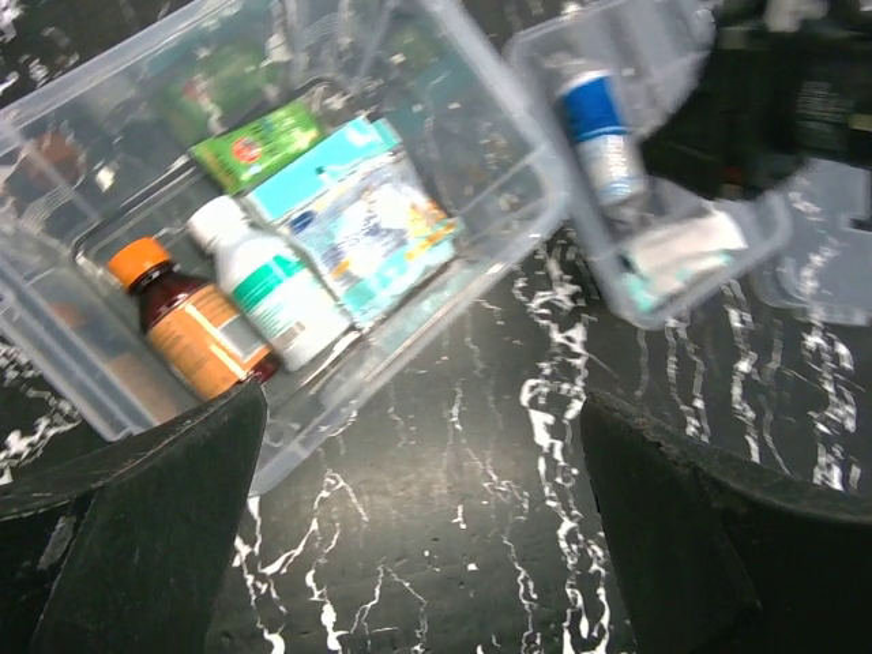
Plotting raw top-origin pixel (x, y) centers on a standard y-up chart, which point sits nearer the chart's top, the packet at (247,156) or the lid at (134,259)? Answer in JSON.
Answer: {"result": "the lid"}
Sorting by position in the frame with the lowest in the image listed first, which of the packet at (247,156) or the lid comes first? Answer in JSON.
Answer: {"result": "the lid"}
